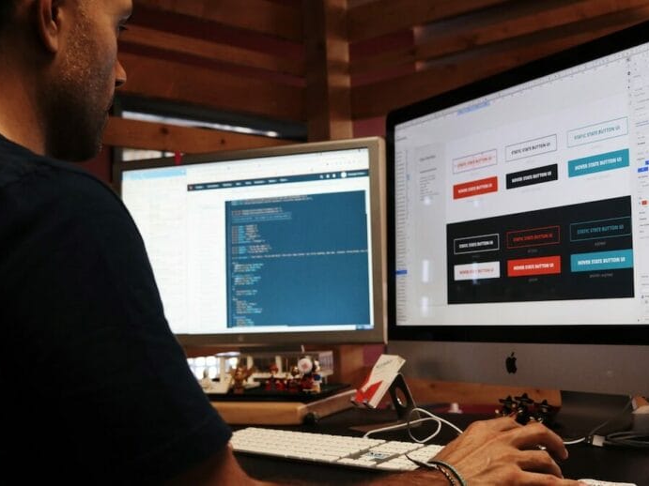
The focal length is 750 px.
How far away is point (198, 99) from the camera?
101 inches

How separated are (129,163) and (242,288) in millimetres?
443

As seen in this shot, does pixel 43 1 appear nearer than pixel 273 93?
Yes

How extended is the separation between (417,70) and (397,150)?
138cm

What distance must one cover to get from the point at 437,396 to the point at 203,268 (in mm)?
1004

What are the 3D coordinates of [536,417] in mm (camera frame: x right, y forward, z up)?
(346, 1206, -284)

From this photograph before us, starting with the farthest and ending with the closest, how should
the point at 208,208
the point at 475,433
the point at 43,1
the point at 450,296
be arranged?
the point at 208,208 > the point at 450,296 > the point at 475,433 > the point at 43,1

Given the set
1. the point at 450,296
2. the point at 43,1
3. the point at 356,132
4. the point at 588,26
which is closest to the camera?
the point at 43,1

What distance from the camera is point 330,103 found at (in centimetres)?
262

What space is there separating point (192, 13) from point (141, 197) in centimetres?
96

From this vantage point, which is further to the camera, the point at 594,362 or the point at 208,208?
the point at 208,208

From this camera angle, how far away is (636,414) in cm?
119

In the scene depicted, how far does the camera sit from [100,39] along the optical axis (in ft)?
2.69

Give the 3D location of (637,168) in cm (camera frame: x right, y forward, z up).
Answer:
(45, 106, 11)

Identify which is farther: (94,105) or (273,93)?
(273,93)

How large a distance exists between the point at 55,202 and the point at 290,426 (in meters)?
0.96

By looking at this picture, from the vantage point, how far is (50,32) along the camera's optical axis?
754mm

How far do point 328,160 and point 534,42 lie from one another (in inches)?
47.5

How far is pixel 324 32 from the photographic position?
2.64m

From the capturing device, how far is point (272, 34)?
2.72 metres

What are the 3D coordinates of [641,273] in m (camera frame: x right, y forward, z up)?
(0.45, 1.05, -0.04)

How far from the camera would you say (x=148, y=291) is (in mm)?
618

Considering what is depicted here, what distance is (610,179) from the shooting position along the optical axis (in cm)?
109
